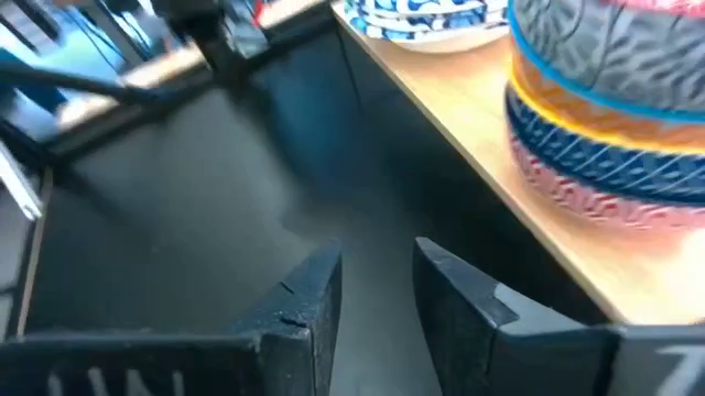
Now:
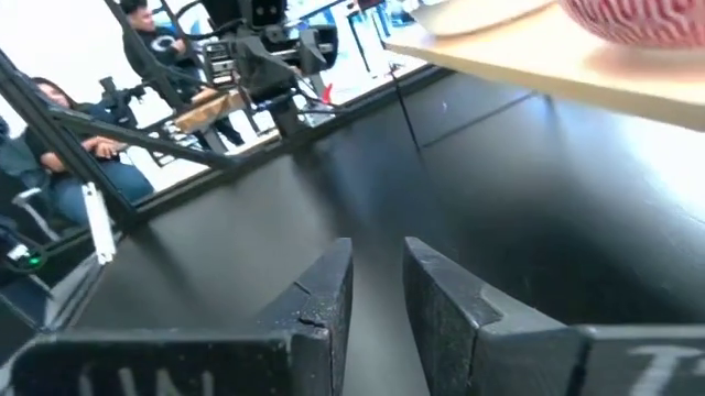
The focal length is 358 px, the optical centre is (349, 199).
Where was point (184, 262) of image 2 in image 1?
[136, 223]
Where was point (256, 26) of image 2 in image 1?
out of view
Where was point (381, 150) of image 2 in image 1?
[324, 99]
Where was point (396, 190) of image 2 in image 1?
[344, 157]
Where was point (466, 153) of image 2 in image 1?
[407, 120]
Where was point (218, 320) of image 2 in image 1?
[197, 292]
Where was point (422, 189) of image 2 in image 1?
[368, 160]
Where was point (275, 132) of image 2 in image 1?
[198, 55]
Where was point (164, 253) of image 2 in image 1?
[107, 209]
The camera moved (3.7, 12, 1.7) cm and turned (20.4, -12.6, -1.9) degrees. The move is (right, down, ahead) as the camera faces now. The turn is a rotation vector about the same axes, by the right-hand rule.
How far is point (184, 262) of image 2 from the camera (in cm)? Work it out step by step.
In image 1: (136, 223)
Lens distortion: small
With the camera's turn undone = (136, 223) rotated by (-20.4, 12.6, 1.9) degrees = (217, 345)
Disparity in y = 345 - 262 = 83 px
Pixels from centre = 345 - 199 = 146 px
Depth = (focal length * move down - pixels from centre * move ahead) / disparity = (358 * 12 - 146 * 1.7) / 83 = (4296 - 248.2) / 83 = 4047.8 / 83 = 48.8 cm
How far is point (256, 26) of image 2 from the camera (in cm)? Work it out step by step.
In image 1: out of view, so can't triangulate
Depth: about 45.3 cm
